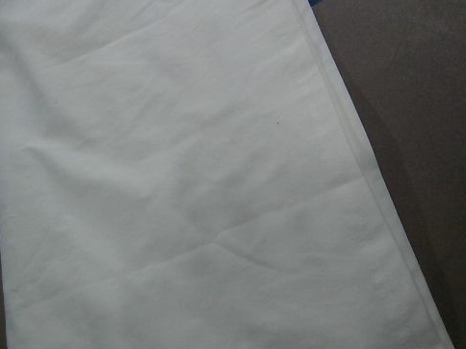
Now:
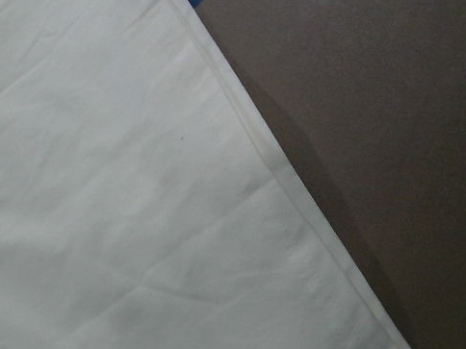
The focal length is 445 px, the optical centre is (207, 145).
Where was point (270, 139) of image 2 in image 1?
[362, 142]
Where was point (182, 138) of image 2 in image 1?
[277, 123]
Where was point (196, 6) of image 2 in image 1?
[314, 5]
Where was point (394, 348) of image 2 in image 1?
[441, 347]
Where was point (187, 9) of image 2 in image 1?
[305, 6]
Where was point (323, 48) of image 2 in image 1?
[431, 71]
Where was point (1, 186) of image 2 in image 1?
[96, 128]
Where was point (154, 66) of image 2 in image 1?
[263, 52]
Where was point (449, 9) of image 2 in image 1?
out of view
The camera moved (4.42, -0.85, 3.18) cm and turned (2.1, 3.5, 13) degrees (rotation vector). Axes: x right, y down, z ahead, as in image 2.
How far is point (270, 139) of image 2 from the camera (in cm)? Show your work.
Match in image 1: (362, 142)
Lens distortion: small
Without the rotation = (362, 142) rotated by (-2.1, -3.5, -13) degrees = (330, 127)
Disparity in x = 330 − 270 = 60 px
Pixels from centre = 330 − 207 = 123 px
Depth = (focal length × move right − pixels from centre × move ahead) / disparity = (445 × 4.42 − 123 × 3.18) / 60 = (1966.9 − 391.14) / 60 = 1575.76 / 60 = 26.3 cm
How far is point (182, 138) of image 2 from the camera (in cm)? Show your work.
Match in image 1: (277, 123)
Lens distortion: small
Without the rotation = (277, 123) rotated by (-2.1, -3.5, -13) degrees = (245, 127)
Disparity in x = 245 − 182 = 63 px
Pixels from centre = 245 − 207 = 38 px
Depth = (focal length × move right − pixels from centre × move ahead) / disparity = (445 × 4.42 − 38 × 3.18) / 63 = (1966.9 − 120.84) / 63 = 1846.06 / 63 = 29.3 cm
